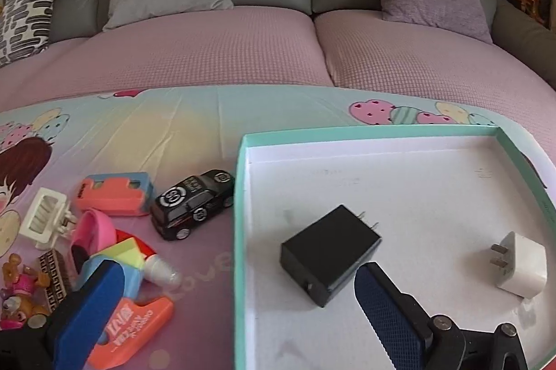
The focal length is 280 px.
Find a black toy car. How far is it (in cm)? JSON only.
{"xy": [194, 201], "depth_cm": 19.6}
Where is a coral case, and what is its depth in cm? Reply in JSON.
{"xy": [114, 194], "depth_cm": 21.3}
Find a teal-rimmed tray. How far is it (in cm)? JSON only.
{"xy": [238, 224], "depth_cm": 17.1}
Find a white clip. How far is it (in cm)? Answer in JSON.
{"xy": [44, 217], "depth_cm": 20.2}
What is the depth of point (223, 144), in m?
0.264
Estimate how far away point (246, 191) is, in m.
0.218
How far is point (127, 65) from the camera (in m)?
0.459
